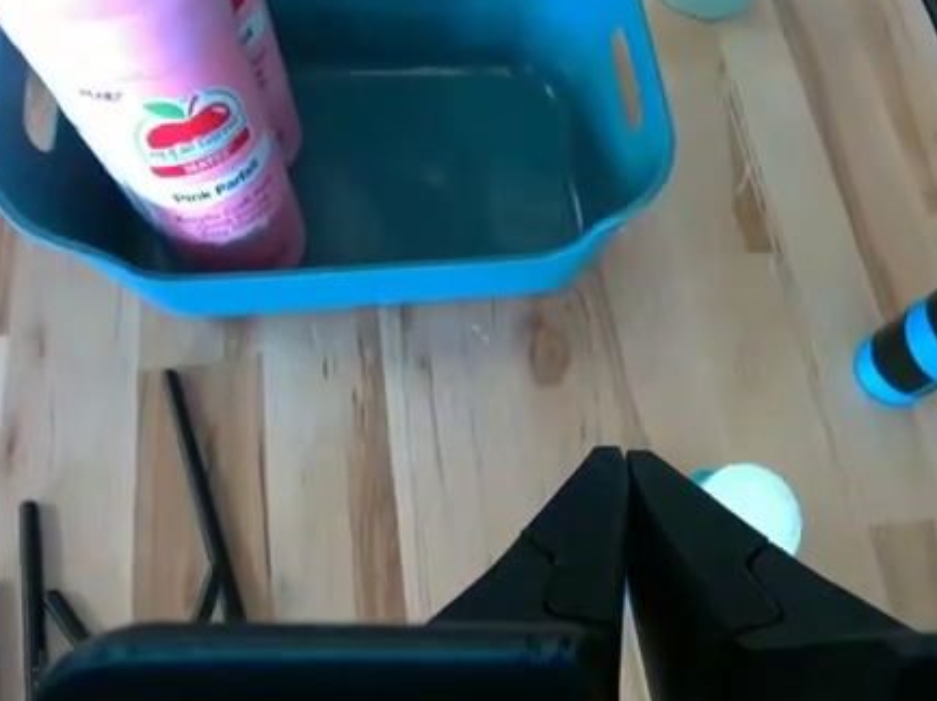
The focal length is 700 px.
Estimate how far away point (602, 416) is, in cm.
28.0
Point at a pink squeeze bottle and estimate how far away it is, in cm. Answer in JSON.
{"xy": [128, 40], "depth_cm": 15.3}
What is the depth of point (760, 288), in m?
0.312
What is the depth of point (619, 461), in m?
0.100
